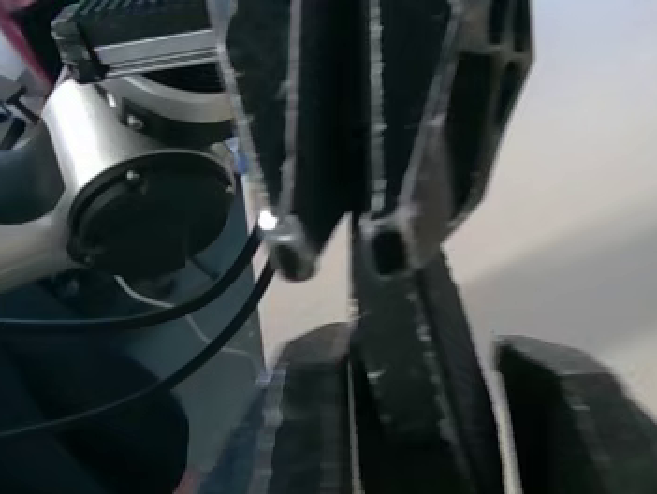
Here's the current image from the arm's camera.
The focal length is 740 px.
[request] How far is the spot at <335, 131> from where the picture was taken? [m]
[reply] 0.076
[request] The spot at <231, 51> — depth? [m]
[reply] 0.076
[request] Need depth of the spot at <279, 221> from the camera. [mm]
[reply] 67
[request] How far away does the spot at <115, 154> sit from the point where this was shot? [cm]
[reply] 25.8
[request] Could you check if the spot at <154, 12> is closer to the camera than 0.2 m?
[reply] Yes.
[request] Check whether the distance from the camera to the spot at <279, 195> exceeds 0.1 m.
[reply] No.
